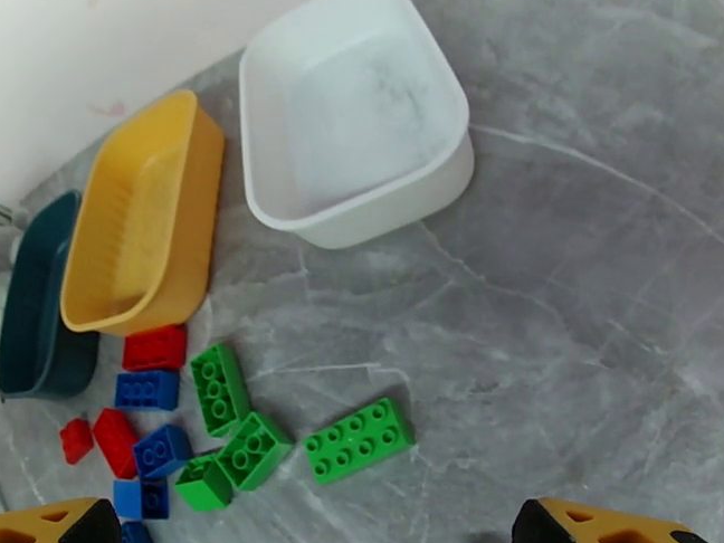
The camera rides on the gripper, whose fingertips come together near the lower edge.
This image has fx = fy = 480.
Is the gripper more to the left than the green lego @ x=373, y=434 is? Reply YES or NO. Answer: YES.
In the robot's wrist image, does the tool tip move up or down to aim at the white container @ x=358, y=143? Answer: Up.
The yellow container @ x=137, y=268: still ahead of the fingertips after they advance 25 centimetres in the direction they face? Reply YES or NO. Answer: YES.
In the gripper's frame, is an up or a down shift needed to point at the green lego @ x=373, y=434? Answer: Down.
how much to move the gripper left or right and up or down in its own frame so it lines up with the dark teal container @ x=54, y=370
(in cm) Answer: Left by 25.6 centimetres / down by 16.5 centimetres.
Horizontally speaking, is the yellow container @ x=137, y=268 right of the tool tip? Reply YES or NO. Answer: NO.
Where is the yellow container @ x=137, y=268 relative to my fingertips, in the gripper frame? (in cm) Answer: Left by 18.3 centimetres / down by 10.2 centimetres / forward by 37.2 centimetres.
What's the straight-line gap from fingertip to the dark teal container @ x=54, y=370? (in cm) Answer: Approximately 40.8 centimetres.
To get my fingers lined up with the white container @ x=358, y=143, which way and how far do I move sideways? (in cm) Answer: Right by 3.5 centimetres.
